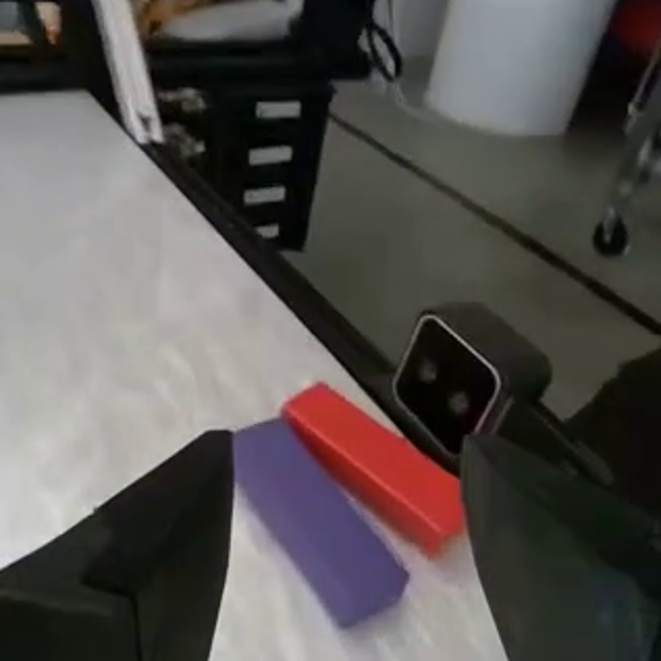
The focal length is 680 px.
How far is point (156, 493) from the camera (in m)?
0.082
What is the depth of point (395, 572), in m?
0.205
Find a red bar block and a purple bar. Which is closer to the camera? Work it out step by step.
Red bar block: at (383, 470), depth ≈ 23.4 cm
Purple bar: at (352, 570), depth ≈ 20.3 cm
Compare the depths: 20.3 < 23.4
Answer: purple bar
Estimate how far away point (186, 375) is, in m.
0.285
